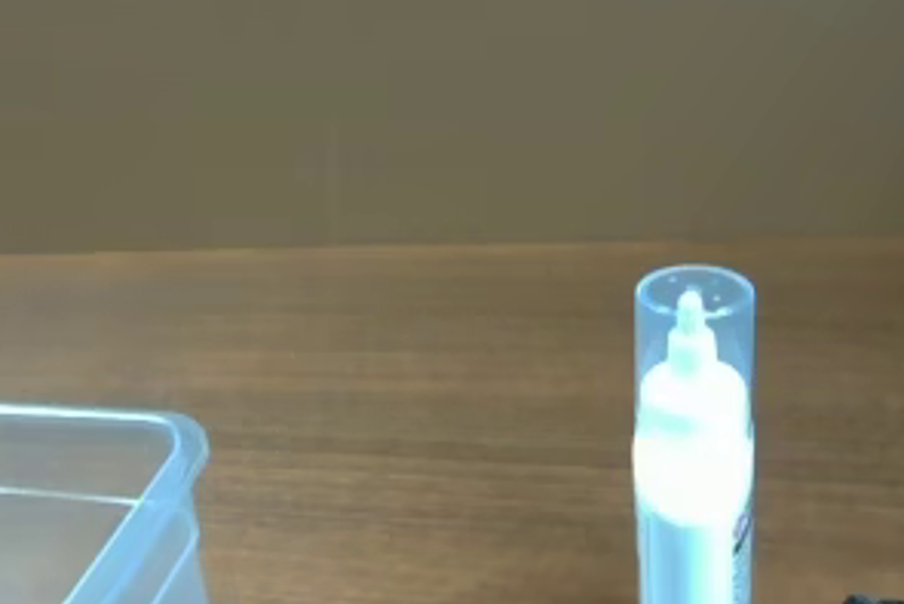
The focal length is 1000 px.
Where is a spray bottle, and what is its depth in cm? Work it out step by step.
Pixel: (691, 298)
Edges: (638, 507), (749, 507)
Span in pixels = 749 - 638 = 111 px
Physical span ≈ 2.8 cm
Distance from the camera = focal length × physical span / span in pixels = 1000 × 2.8 / 111 = 25.2 cm
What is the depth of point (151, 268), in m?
0.683
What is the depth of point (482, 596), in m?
0.363
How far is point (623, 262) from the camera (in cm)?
59.8
